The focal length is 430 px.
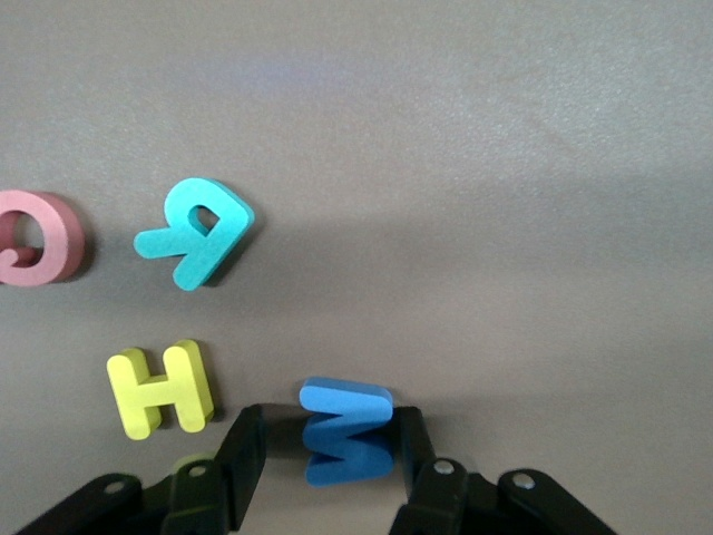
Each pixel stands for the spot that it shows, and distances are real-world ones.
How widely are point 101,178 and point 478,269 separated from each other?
0.13m

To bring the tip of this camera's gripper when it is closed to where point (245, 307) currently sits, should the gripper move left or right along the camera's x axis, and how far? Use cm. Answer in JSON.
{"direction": "left", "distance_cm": 2.8}

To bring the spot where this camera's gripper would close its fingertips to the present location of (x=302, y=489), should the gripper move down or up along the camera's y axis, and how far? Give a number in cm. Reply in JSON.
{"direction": "down", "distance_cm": 2.2}

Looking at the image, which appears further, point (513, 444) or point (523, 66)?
point (513, 444)

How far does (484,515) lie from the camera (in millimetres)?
102

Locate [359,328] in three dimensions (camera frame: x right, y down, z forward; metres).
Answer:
(0.000, 0.020, 0.148)

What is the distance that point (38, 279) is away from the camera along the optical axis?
0.460 ft

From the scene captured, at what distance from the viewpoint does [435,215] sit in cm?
14.0

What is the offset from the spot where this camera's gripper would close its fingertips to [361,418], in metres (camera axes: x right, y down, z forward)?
(0.012, -0.010, -0.020)

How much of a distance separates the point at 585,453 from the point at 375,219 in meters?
0.11

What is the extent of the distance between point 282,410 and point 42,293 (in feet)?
0.31

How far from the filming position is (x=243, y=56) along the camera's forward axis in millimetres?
134

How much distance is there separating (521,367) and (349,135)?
97 millimetres

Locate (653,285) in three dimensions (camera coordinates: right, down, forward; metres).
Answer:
(0.097, 0.005, 0.141)

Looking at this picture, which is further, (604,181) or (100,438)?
(100,438)

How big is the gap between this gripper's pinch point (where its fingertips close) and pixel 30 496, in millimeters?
119

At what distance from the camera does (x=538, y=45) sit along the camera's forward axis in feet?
0.43

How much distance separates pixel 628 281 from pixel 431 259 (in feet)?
0.21

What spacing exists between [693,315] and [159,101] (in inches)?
7.43

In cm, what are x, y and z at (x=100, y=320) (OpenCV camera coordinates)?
(-9.1, 1.8, 15.1)

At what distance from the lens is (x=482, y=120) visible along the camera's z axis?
135mm

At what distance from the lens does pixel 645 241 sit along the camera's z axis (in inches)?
5.46

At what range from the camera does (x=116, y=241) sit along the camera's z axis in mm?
146

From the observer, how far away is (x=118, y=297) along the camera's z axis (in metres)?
0.15
